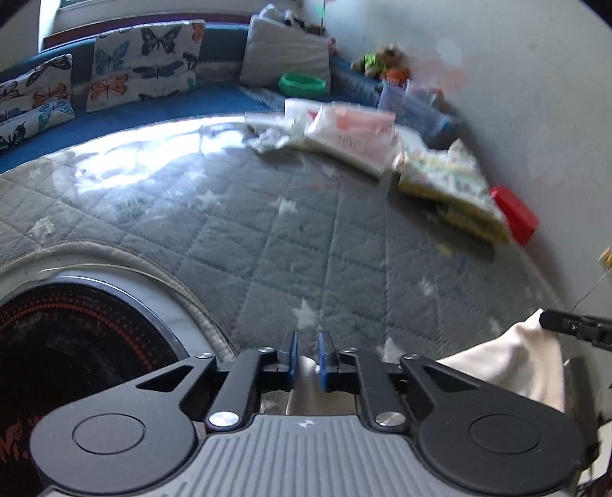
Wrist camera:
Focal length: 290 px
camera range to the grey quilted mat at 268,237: 243 mm.
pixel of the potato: Can't see any potato.
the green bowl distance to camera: 1408 mm.
